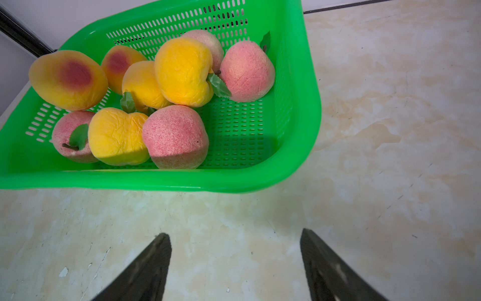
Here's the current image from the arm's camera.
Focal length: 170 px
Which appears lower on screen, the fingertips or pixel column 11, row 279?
Pixel column 11, row 279.
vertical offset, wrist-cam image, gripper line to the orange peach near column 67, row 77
Up by 2.5 inches.
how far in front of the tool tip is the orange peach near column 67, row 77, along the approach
6.4 inches.
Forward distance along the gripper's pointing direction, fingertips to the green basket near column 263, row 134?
6.1 inches.
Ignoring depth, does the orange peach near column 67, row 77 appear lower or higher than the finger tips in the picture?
Higher.
